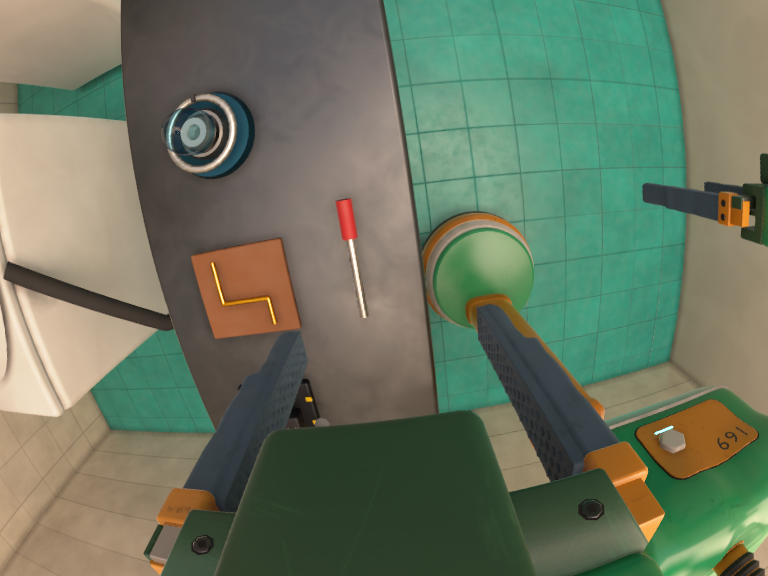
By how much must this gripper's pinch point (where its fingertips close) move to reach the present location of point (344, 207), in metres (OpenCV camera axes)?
(-0.051, -0.120, 0.274)

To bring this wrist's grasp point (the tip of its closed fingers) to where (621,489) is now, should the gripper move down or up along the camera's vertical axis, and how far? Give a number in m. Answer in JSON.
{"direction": "down", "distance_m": 0.020}

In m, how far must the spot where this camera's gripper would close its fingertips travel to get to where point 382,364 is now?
0.38

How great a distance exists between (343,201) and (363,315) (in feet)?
0.51

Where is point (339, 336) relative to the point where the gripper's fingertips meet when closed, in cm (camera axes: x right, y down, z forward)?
(-6.6, 4.7, 35.2)

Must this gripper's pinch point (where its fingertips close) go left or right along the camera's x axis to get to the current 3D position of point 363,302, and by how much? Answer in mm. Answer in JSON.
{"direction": "left", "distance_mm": 30}

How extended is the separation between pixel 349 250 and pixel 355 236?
20 millimetres

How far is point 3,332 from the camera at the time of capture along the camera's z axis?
463 millimetres

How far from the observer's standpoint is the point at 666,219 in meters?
1.30

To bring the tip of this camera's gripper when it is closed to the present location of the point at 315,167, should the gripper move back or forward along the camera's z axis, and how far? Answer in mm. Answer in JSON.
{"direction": "forward", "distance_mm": 278}

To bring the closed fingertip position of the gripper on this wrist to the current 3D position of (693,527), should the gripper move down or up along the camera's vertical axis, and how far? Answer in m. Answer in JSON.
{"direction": "down", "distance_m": 0.168}

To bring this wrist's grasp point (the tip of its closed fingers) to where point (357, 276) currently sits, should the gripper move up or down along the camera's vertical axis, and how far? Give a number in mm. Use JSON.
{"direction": "up", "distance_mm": 37}

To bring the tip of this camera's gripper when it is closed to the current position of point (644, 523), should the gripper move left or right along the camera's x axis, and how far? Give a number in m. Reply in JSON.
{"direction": "right", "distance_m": 0.047}

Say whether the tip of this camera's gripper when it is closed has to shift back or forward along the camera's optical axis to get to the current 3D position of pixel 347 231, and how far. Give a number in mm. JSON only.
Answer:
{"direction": "forward", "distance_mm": 285}

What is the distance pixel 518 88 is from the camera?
115.4 centimetres

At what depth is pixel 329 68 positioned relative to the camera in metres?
0.41

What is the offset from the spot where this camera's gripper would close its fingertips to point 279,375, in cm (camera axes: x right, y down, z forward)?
(-4.1, 1.0, -3.9)

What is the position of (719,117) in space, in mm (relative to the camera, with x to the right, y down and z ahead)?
(1343, -682, 926)

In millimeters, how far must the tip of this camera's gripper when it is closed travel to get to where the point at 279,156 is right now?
360
